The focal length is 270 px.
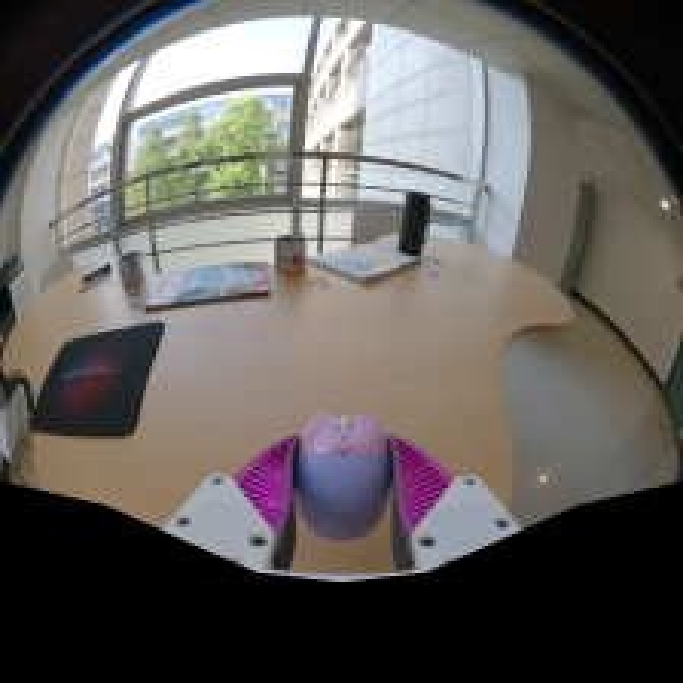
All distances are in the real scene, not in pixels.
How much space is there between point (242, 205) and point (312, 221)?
0.533 meters

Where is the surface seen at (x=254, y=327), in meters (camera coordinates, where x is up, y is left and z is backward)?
(0.021, 0.139, -0.411)

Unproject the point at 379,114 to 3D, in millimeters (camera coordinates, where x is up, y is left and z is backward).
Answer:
(2173, -362, -1828)

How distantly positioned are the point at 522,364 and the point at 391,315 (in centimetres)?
173.9

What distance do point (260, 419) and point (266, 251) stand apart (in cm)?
183.6

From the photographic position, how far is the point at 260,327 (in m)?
0.412

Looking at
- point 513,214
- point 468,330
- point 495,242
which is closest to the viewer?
point 468,330

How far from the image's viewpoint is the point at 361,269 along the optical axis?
61.9cm

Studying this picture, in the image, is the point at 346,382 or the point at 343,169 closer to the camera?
the point at 346,382

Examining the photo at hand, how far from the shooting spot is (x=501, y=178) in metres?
1.549

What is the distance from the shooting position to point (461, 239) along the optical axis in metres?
2.087

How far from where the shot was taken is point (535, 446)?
1.068 meters

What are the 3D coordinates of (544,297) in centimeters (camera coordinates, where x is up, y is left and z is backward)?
(14.6, -68.2, -69.7)

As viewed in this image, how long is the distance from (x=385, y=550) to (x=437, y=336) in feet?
1.128

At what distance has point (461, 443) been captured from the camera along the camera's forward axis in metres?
0.258

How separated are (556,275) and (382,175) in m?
1.792

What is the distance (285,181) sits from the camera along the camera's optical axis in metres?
1.614

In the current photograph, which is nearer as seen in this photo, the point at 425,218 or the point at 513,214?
the point at 425,218

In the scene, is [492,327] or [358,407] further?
[492,327]

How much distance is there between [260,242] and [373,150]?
129.5 cm

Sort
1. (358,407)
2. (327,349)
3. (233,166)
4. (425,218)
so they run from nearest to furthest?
(358,407), (327,349), (425,218), (233,166)

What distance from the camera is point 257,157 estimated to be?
1.393 m

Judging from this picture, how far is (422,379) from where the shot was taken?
34.2cm
